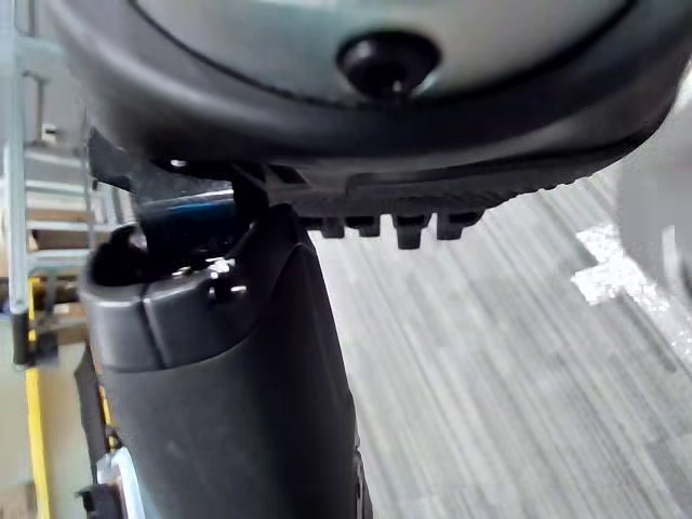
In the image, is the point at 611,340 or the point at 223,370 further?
the point at 611,340

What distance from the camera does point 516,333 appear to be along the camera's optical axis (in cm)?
66.2

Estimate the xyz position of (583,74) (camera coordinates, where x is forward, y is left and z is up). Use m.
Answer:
(0.047, -0.034, 0.028)

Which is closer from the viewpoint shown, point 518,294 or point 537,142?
point 537,142

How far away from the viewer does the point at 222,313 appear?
50 millimetres

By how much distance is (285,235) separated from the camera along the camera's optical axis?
0.06m

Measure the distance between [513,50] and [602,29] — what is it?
12 millimetres

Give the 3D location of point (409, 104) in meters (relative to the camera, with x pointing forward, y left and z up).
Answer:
(0.050, -0.009, 0.025)

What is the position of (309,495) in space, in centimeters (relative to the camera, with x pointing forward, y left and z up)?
(7.2, 0.9, -5.1)

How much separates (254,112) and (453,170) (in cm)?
3.7

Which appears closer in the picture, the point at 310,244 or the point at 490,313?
the point at 310,244

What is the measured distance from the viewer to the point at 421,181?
0.219 ft

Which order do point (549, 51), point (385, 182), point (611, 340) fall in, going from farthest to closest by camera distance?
point (611, 340), point (385, 182), point (549, 51)

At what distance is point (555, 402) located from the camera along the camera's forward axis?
615 mm

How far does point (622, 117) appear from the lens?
0.05 metres

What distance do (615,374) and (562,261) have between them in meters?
0.21

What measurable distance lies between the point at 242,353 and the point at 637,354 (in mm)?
713

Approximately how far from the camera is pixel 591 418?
0.58m

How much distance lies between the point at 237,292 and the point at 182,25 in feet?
0.12

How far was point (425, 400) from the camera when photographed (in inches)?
30.86

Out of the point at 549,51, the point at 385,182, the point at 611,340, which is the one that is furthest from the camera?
the point at 611,340

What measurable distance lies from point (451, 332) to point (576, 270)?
0.918ft

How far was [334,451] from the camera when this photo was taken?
0.07 m
